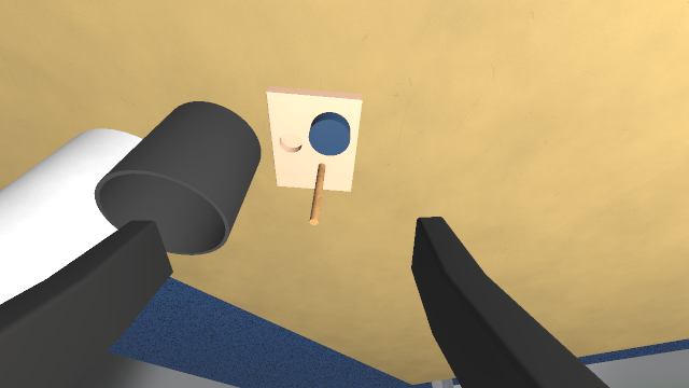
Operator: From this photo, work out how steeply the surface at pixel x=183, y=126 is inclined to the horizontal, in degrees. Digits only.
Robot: 90
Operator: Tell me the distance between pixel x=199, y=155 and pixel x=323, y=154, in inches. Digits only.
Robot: 3
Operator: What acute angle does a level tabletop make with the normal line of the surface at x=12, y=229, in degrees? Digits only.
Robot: 0
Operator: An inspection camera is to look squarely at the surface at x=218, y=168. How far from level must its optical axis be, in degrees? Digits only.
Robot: 0
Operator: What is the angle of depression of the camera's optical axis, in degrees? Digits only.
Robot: 47
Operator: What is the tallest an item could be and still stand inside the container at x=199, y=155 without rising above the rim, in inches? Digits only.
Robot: 3
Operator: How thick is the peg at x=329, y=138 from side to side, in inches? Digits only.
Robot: 1
